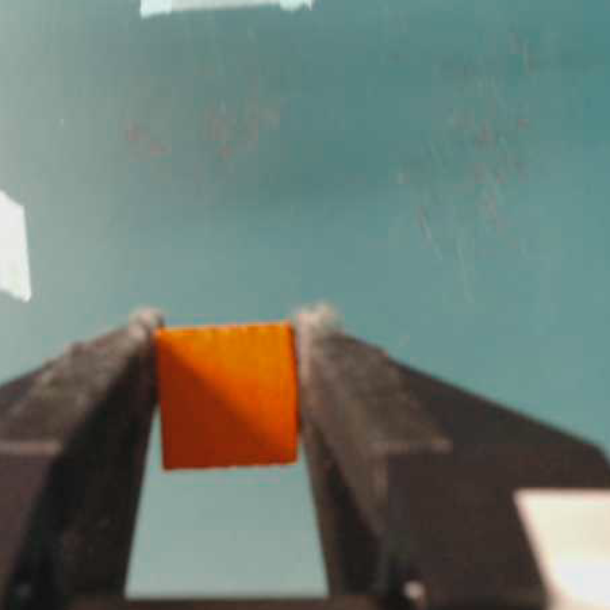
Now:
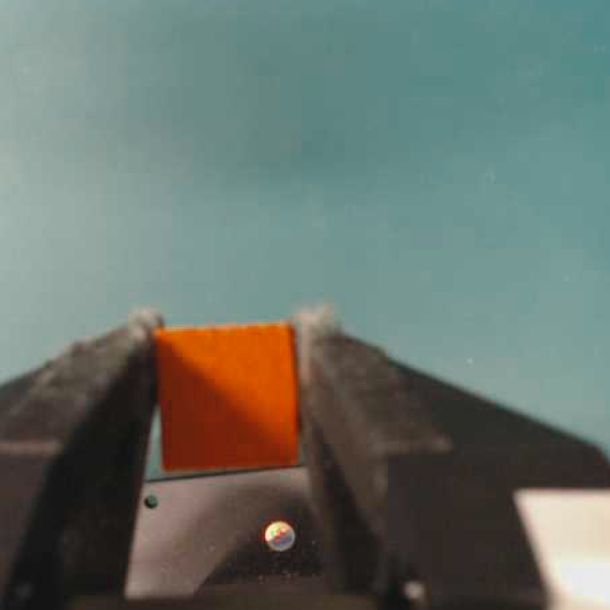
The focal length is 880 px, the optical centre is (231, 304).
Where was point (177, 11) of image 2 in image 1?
hidden
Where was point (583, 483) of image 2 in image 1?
on the gripper
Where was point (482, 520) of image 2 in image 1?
on the gripper
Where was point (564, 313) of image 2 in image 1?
out of view
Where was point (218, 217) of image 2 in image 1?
out of view
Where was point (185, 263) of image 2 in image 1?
out of view
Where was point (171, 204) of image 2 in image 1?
out of view
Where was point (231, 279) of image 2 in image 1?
out of view
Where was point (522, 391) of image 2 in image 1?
out of view
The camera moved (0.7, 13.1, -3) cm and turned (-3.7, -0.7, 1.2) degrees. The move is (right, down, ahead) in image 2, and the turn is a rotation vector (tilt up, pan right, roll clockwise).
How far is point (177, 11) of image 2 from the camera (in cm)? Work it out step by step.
In image 1: hidden, so can't triangulate
Estimated depth ~ 34.6 cm
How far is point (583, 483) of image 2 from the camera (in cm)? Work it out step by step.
In image 1: it moves with the camera, so can't triangulate
Estimated depth ~ 8.2 cm
